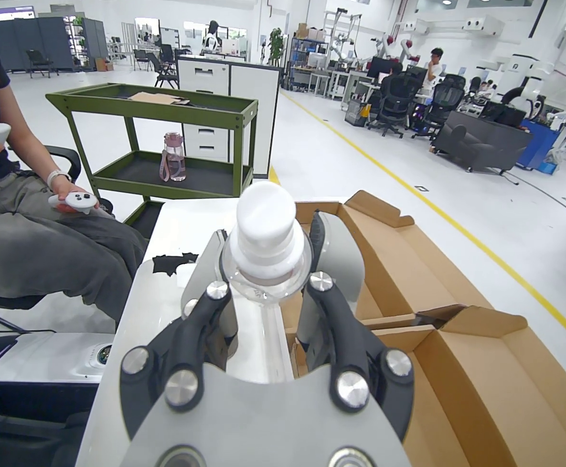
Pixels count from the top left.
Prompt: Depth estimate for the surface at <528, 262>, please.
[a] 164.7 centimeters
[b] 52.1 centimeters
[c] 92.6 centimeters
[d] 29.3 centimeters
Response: a

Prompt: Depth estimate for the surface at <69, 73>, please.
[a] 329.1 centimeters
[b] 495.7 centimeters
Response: b

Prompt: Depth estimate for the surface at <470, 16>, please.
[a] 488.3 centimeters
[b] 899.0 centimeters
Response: a

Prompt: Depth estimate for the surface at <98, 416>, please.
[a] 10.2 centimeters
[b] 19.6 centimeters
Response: b

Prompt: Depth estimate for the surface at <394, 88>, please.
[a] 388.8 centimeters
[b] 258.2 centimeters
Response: a

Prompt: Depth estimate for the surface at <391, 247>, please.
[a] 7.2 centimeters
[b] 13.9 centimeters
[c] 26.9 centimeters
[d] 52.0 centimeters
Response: d

